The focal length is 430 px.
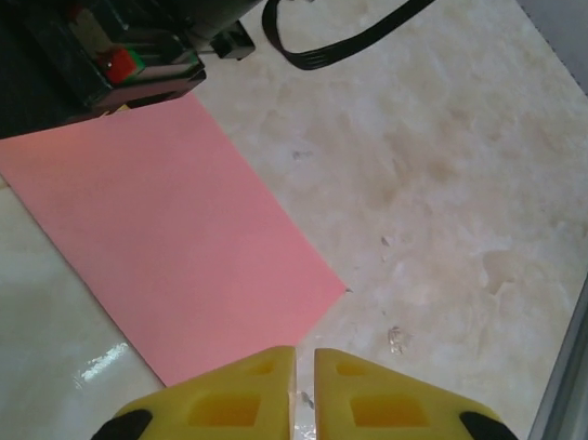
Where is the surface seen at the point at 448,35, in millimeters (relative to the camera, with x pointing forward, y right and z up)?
(383, 143, 170)

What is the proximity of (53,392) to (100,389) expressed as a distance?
15 millimetres

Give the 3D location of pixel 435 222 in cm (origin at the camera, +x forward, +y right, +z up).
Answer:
(28.0, 9.4, -0.1)

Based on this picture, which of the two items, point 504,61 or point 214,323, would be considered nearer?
point 214,323

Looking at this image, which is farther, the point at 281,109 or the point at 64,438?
the point at 281,109

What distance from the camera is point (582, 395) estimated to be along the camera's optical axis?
0.293m

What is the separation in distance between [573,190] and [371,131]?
0.807 feet

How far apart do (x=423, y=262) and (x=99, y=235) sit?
18.2 cm

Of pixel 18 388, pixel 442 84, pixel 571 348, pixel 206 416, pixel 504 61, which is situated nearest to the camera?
pixel 206 416

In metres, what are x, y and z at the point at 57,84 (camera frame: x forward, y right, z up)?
(0.099, -0.055, 0.031)

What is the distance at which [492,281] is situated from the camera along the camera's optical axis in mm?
288

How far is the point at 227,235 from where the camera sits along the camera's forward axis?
0.203 meters

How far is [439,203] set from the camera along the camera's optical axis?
0.946 ft

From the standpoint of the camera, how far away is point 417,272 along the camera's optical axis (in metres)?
0.255

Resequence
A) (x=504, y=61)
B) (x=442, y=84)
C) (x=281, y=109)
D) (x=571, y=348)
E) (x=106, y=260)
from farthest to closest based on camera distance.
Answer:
(x=504, y=61) → (x=442, y=84) → (x=571, y=348) → (x=281, y=109) → (x=106, y=260)

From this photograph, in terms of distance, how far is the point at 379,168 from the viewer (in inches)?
10.70

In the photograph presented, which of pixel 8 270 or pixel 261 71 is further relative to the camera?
pixel 261 71

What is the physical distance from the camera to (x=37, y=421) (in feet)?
0.472

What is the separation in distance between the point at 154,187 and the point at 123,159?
0.059 feet

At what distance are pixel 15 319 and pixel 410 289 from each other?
19.2cm

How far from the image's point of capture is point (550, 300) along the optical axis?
314 mm

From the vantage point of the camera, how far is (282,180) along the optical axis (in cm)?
22.9

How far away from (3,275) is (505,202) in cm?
32.5
